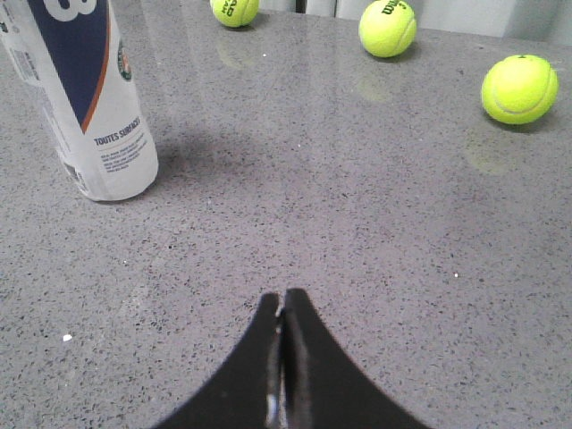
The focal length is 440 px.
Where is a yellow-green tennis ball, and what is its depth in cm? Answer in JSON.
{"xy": [388, 24], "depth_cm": 50.8}
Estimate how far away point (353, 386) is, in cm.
7.2
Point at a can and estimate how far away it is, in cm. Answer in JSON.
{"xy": [64, 46], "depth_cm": 27.5}
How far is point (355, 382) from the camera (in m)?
0.07
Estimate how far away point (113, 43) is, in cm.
29.8
